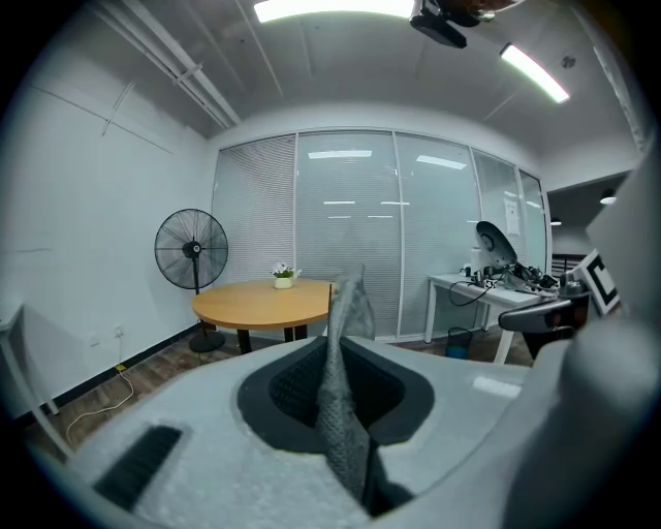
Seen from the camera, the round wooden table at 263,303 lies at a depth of 0.73 metres.
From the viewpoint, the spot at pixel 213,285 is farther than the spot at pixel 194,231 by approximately 0.38 metres.
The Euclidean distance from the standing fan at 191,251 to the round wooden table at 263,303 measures 1.21 metres.
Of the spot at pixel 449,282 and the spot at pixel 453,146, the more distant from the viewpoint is the spot at pixel 453,146.
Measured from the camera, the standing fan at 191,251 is 1.25 metres away.
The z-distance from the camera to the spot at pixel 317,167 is 1.51 metres.
